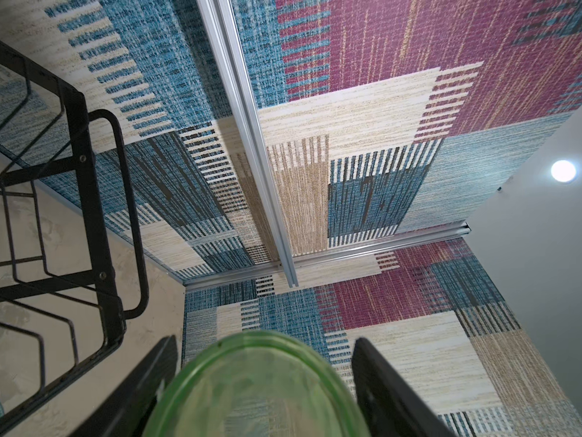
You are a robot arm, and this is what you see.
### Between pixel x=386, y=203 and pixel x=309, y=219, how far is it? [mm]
197 mm.

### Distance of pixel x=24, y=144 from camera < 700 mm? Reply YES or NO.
YES.

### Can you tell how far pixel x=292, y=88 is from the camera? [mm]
351 mm.

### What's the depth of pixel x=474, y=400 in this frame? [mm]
641 mm.

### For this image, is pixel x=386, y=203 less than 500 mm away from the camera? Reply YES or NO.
NO.

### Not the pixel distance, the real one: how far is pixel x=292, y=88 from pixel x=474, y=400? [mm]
780 mm.

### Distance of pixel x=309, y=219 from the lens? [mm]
651 mm.

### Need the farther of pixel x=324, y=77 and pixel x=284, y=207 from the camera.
Pixel x=284, y=207.

